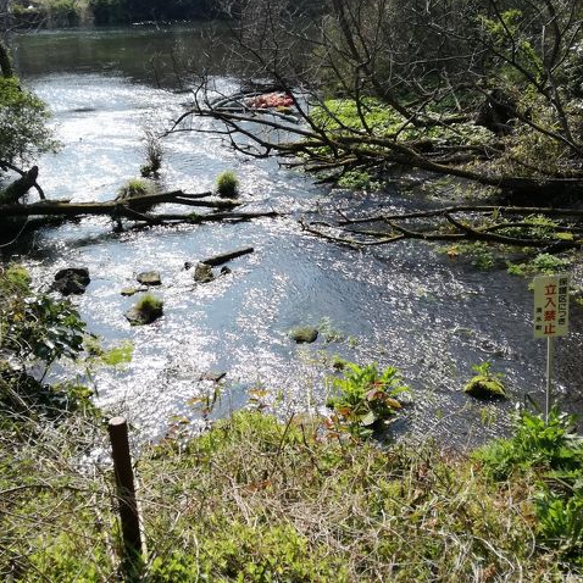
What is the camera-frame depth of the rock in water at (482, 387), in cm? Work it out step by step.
Opposite edges: (464, 387), (506, 394)
True span across the view ≈ 40.8 cm
Span in the image = √((506 − 464)² + (394 − 387)²) = 43 px
Focal length ≈ 640 px
Distance = focal length × true span ÷ span in the image = 640 × 40.8 ÷ 43 = 607.3 cm
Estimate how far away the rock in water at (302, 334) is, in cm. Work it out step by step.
Opposite edges: (290, 335), (318, 334)
True span across the view ≈ 32.8 cm
Span in the image = √((318 − 290)² + (335 − 334)²) = 28 px
Distance = focal length × true span ÷ span in the image = 640 × 32.8 ÷ 28 = 749.7 cm
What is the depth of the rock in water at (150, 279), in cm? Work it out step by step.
Opposite edges: (136, 279), (161, 277)
True span across the view ≈ 34.2 cm
Span in the image = √((161 − 136)² + (279 − 277)²) = 25 px
Distance = focal length × true span ÷ span in the image = 640 × 34.2 ÷ 25 = 875.5 cm
